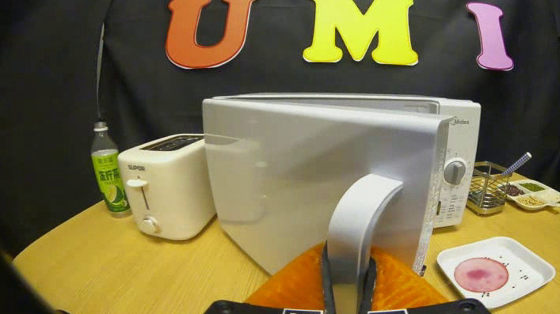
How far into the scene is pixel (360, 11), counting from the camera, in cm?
59.7 centimetres
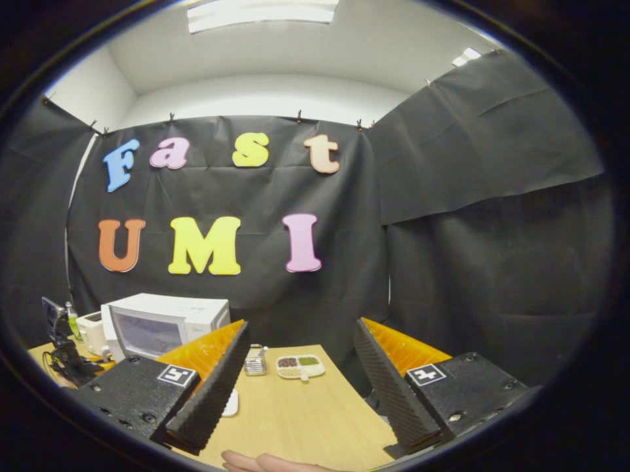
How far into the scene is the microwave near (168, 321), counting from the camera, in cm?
44.9 centimetres
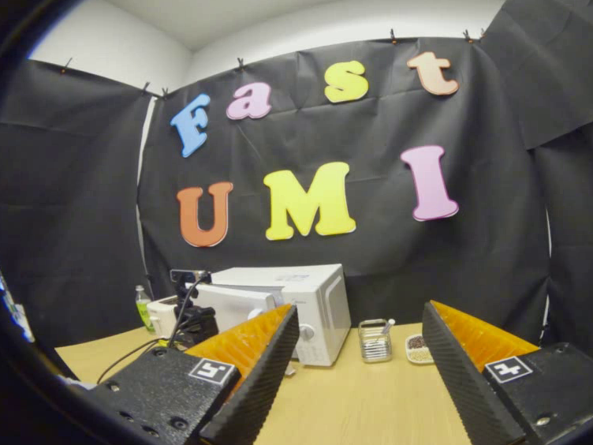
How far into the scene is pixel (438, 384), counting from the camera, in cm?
34.3 centimetres
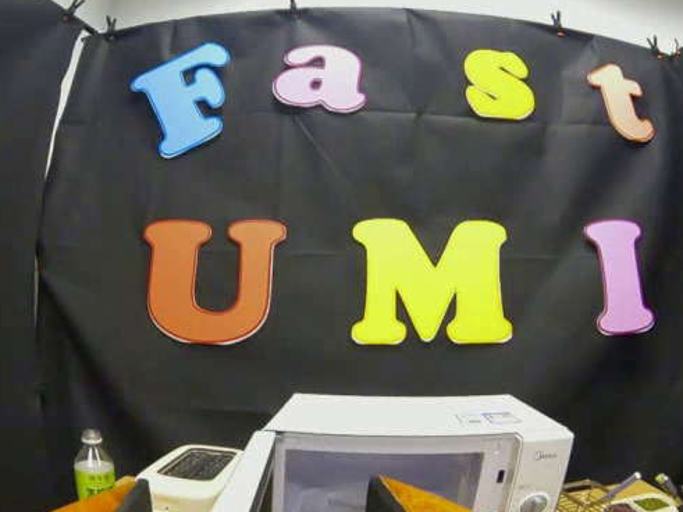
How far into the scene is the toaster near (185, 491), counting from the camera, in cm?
43.9 centimetres
